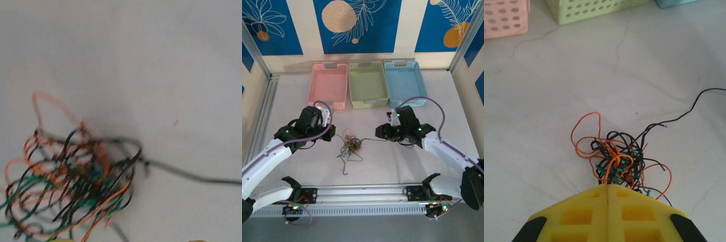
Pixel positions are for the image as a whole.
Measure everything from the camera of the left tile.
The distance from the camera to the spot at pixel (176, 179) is 24cm.
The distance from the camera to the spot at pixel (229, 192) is 21cm.
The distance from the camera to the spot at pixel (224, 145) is 21cm.
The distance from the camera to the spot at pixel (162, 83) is 26cm.
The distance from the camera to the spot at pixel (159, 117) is 26cm.
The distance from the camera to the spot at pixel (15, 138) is 43cm.
